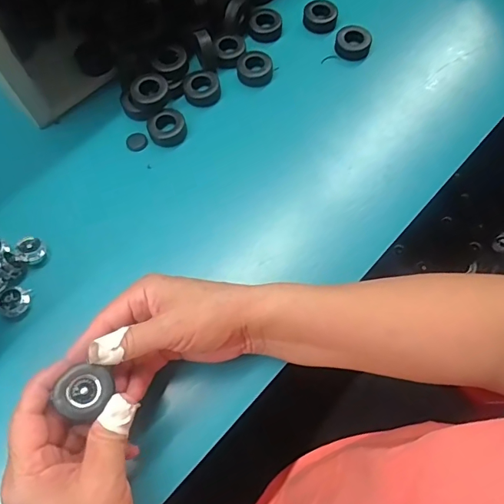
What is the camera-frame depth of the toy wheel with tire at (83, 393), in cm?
30.3
